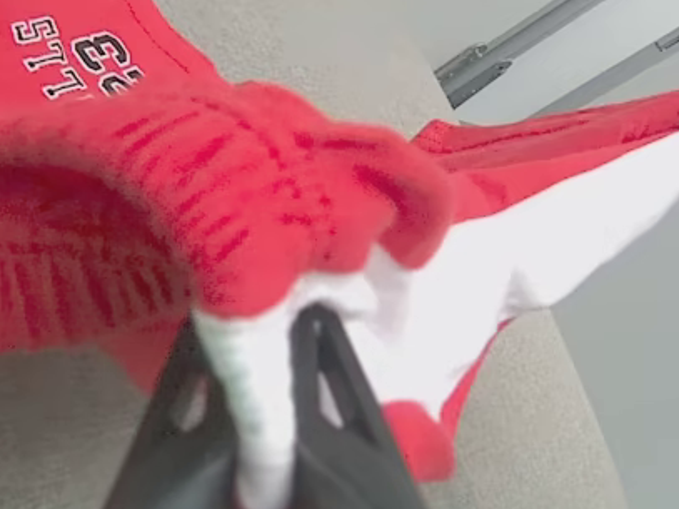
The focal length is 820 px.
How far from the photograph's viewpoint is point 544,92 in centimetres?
135.8

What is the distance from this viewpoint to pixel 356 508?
72 millimetres

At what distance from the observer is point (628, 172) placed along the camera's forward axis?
9.75 inches

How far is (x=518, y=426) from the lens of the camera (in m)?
0.441
